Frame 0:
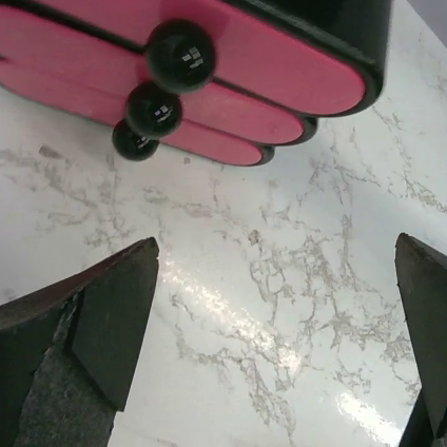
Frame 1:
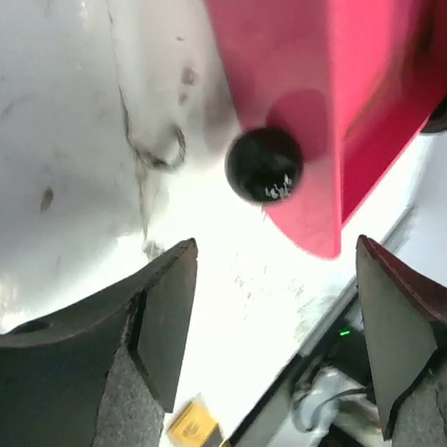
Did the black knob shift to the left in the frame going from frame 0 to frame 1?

No

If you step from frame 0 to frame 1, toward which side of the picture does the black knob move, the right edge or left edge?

Right edge

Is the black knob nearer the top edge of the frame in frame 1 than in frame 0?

No

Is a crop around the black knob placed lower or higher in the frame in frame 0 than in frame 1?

Higher

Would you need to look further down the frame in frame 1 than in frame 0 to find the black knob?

Yes

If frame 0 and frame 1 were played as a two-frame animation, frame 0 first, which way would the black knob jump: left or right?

Right

